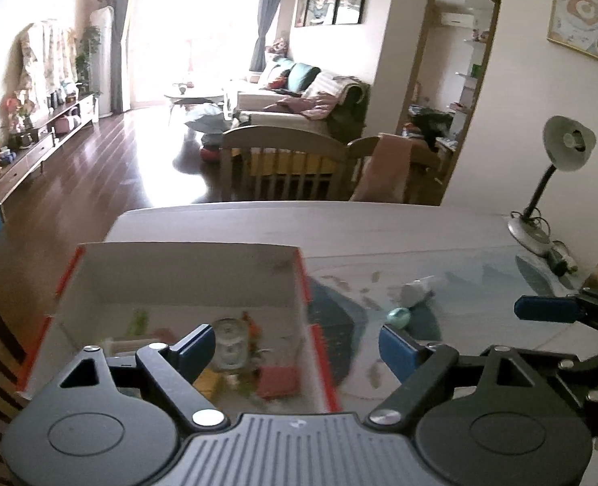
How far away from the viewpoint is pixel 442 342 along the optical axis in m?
0.412

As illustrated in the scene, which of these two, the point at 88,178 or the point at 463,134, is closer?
the point at 88,178

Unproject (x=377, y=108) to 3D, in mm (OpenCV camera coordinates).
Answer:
(590, -1016, 2069)

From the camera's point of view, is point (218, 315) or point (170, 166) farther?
point (170, 166)

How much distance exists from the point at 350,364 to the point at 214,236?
0.325 metres

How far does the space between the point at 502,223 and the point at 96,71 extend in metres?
4.796

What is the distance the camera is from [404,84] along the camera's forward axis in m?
1.984

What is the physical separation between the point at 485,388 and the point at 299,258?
29.5cm

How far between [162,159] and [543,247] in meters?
2.845

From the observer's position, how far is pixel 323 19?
260.3 cm

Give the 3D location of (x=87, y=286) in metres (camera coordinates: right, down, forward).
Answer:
(-0.275, 0.053, 0.320)

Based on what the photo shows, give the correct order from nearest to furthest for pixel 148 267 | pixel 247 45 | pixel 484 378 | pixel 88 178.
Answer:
1. pixel 484 378
2. pixel 148 267
3. pixel 88 178
4. pixel 247 45

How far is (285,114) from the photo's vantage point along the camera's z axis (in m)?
1.860

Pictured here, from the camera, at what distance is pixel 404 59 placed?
185.1cm

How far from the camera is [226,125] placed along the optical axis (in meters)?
2.412

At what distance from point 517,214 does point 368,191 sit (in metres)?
0.601

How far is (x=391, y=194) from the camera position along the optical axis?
1259 millimetres

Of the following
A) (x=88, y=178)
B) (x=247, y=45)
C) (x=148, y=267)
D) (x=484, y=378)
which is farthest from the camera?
(x=247, y=45)

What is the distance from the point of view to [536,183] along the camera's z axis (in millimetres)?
898

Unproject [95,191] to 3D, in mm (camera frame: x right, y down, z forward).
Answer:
(-1620, -435, 2005)

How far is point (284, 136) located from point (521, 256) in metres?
0.855

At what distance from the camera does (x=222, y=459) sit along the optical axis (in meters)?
0.044

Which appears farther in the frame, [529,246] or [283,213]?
[529,246]
